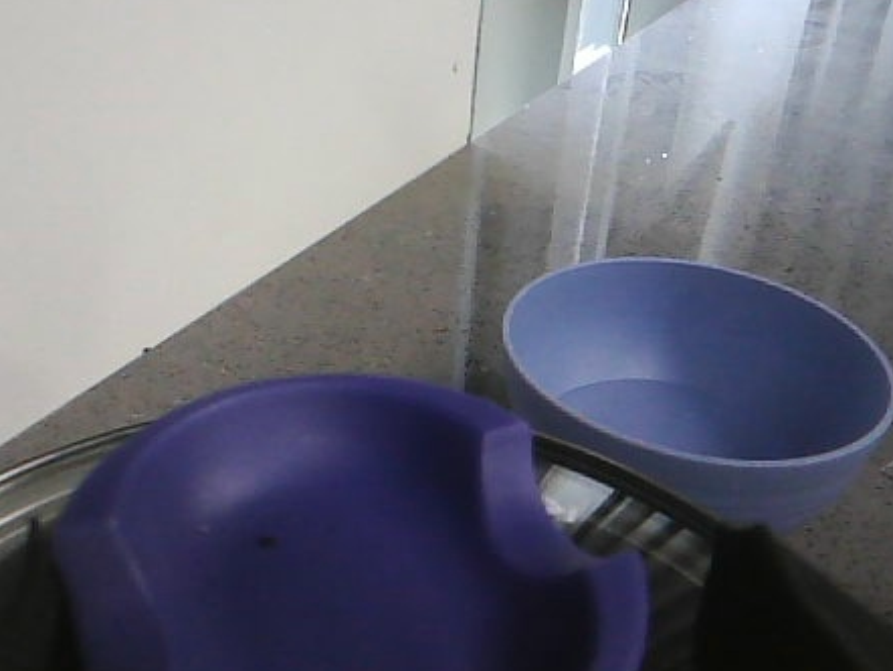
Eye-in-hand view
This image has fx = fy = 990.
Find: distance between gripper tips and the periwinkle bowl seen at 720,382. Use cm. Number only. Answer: 36.6
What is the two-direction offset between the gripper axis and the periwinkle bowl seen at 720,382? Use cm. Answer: right: 14.3; down: 12.2
